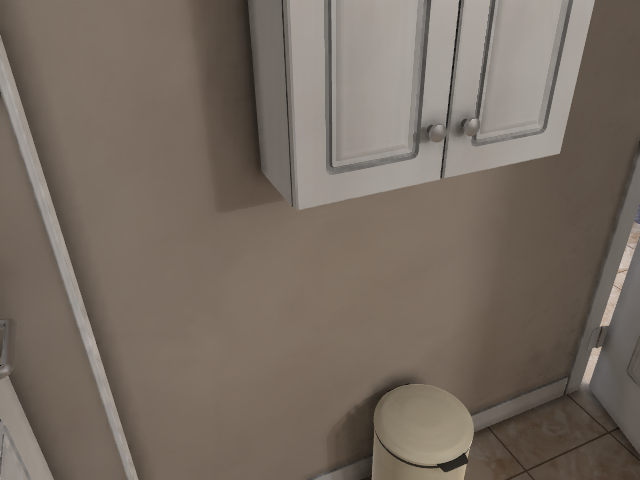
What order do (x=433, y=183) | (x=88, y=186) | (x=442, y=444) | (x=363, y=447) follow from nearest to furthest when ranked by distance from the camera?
1. (x=88, y=186)
2. (x=433, y=183)
3. (x=442, y=444)
4. (x=363, y=447)

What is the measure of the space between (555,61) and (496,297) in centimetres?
72.0

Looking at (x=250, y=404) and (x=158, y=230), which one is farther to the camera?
(x=250, y=404)

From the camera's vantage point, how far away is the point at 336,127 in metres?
0.822

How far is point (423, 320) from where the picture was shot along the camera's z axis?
4.579 ft

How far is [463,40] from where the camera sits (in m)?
0.835

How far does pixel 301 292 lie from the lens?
3.877ft

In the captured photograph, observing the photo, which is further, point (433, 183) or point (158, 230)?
point (433, 183)

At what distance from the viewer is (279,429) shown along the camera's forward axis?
1369 millimetres

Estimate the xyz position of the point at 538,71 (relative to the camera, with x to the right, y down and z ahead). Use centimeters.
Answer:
(37.9, -29.2, 92.5)

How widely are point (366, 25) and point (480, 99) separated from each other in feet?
0.865

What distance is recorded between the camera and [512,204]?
1323 mm

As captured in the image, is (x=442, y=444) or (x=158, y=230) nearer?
(x=158, y=230)

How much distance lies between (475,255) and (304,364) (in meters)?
0.511

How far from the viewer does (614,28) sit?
1187mm

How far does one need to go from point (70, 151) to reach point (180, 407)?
0.630 m

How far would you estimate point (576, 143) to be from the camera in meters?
1.313

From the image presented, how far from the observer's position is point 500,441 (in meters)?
1.719

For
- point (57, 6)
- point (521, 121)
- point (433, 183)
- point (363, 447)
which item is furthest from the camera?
point (363, 447)

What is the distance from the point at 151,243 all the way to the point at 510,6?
729 millimetres

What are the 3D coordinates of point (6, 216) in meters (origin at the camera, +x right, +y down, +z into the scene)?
(-0.458, -0.034, 0.779)

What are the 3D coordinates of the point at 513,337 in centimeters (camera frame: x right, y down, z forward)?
(58.1, 29.3, 160.2)

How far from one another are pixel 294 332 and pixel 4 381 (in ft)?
1.915
